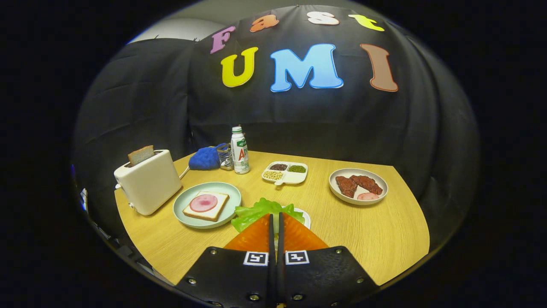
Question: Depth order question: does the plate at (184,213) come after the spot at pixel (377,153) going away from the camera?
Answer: No

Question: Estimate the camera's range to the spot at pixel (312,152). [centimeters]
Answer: ~67.7 cm

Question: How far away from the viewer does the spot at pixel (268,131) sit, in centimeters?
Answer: ~73.9 cm

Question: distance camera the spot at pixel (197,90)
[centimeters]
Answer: ~88.1 cm

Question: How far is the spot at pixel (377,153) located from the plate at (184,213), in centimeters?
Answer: ~78.2 cm

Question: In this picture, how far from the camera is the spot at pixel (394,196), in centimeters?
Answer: ~32.9 cm

